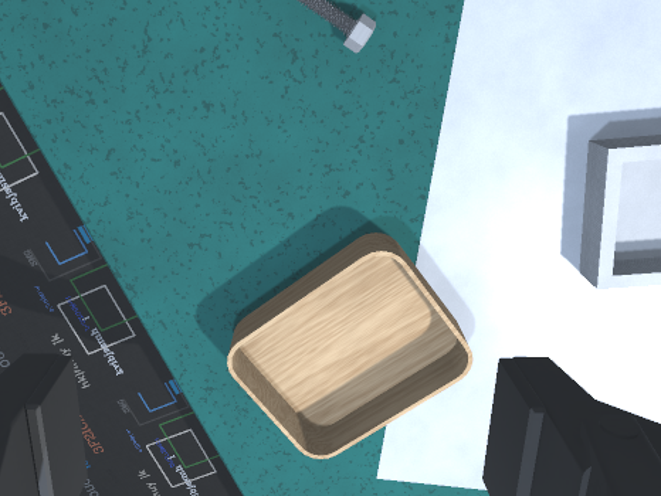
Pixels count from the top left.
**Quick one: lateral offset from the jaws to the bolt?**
Right by 1.9 centimeters

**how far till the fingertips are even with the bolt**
24.8 centimeters

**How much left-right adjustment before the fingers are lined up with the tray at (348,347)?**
Right by 3.8 centimeters

